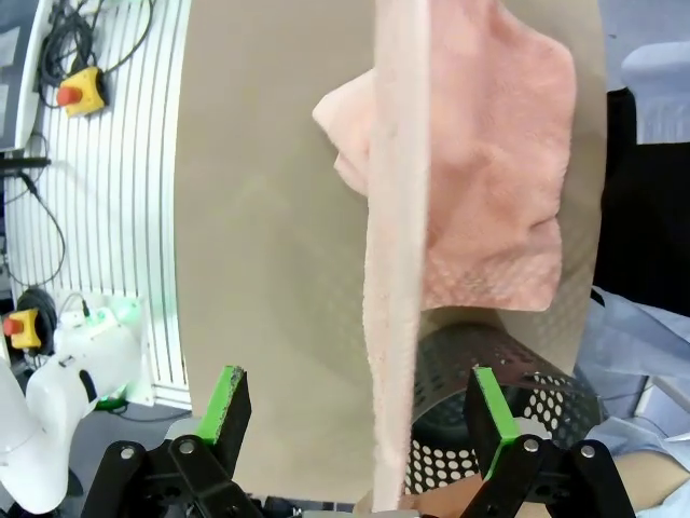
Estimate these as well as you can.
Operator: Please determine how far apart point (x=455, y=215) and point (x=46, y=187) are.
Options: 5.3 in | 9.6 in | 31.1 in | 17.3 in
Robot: 31.1 in
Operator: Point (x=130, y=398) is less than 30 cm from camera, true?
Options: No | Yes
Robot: No
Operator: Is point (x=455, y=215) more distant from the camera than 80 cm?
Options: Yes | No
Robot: No
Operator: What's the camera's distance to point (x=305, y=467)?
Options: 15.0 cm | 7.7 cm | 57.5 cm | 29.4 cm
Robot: 57.5 cm
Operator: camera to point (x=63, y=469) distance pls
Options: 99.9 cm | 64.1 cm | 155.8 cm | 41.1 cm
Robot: 41.1 cm
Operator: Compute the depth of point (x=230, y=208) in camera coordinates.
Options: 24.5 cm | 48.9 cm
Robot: 48.9 cm
